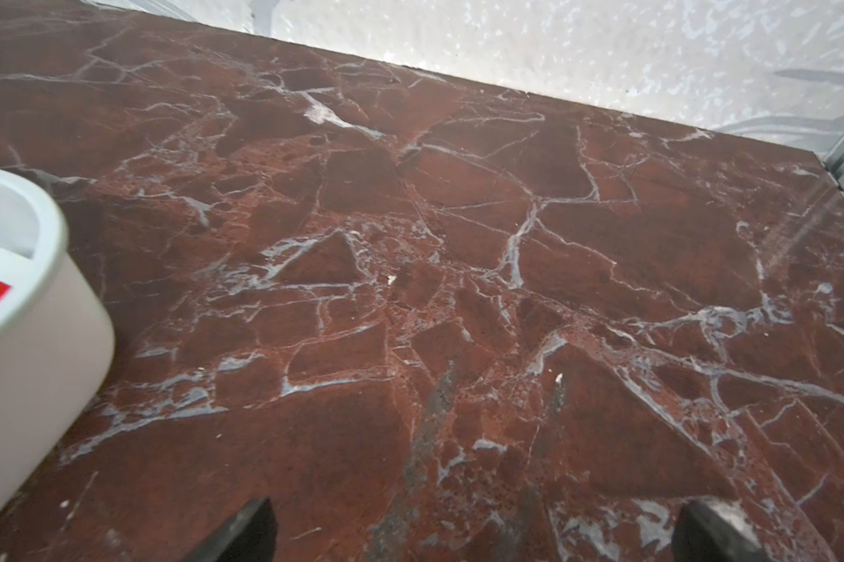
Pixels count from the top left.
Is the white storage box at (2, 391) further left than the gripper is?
Yes

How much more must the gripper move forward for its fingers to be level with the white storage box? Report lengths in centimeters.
3.4 cm

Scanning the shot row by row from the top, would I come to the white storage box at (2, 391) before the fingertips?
Yes

